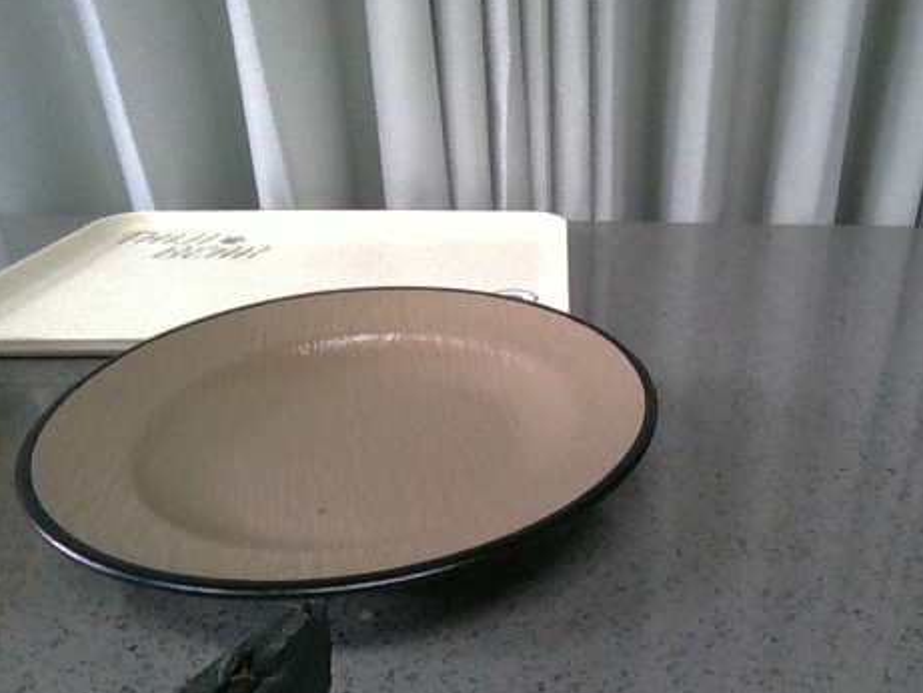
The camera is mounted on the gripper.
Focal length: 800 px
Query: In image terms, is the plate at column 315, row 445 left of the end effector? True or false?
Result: true
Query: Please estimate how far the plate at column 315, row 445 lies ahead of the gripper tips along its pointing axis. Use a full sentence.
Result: The forward distance from the fingertips along the gripper's pointing direction to the plate at column 315, row 445 is 20.3 cm.
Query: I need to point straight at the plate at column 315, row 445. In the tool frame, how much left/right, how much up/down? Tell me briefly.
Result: Shift 11.2 cm left and 9.1 cm down.
